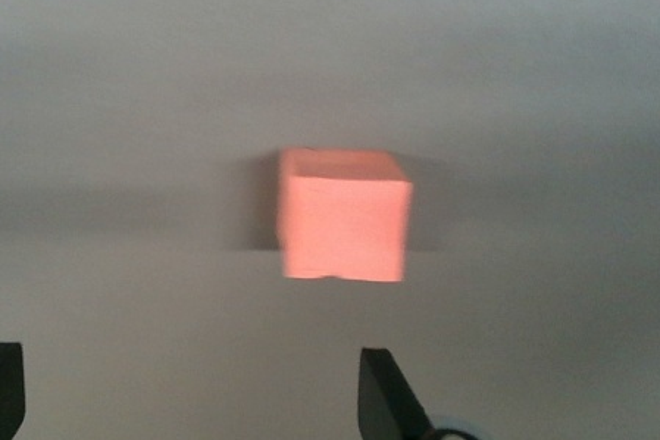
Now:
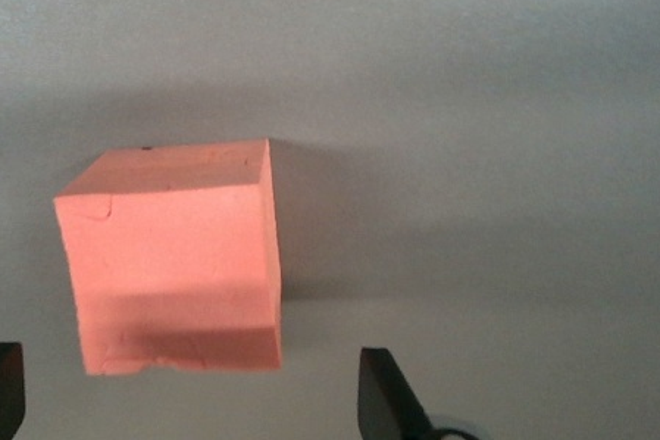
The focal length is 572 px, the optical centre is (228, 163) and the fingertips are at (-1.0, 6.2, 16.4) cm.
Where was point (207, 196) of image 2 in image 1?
[376, 185]
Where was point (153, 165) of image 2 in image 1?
[328, 161]
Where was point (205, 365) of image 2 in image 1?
[357, 281]
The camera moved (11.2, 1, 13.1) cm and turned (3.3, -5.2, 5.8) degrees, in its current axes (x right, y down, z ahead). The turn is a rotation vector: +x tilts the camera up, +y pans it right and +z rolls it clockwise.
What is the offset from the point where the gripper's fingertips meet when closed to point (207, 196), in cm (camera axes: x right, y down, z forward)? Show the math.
In image 1: (376, 185)
Lens distortion: small
Without the rotation = (376, 185) rotated by (-3.3, 5.2, -5.8) degrees = (437, 201)
Parallax in x = 437 - 207 = 230 px
Pixels from centre = 437 - 228 = 209 px
Depth = (focal length · move right - pixels from centre · move ahead) / parallax = (572 · 11.2 - 209 · 13.1) / 230 = (6406.4 - 2737.9) / 230 = 3668.5 / 230 = 15.9 cm
Right of the camera = (x - centre x) · depth / focal length = (207 - 228) · 15.9 / 572 = -0.6 cm
Down from the camera = (y - centre y) · depth / focal length = (196 - 163) · 15.9 / 572 = 0.9 cm
Offset = (right, down, depth) - fingertips = (-0.6, 0.9, 15.9) - (-1.0, 6.2, 16.4) = (0.4, -5.3, -0.5) cm
Would the fingertips close on that exact spot? no
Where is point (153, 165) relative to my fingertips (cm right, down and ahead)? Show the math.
In image 1: (328, 161)
Lens distortion: small
Without the rotation = (328, 161) rotated by (-3.3, 5.2, -5.8) degrees = (384, 181)
Parallax in x = 384 - 153 = 231 px
Pixels from centre = 384 - 228 = 156 px
Depth = (focal length · move right - pixels from centre · move ahead) / parallax = (572 · 11.2 - 156 · 13.1) / 231 = (6406.4 - 2043.6) / 231 = 4362.8 / 231 = 18.9 cm
Right of the camera = (x - centre x) · depth / focal length = (153 - 228) · 18.9 / 572 = -2.5 cm
Down from the camera = (y - centre y) · depth / focal length = (165 - 163) · 18.9 / 572 = 0.1 cm
Offset = (right, down, depth) - fingertips = (-2.5, 0.1, 18.9) - (-1.0, 6.2, 16.4) = (-1.5, -6.1, 2.5) cm
Would the fingertips close on that exact spot? no
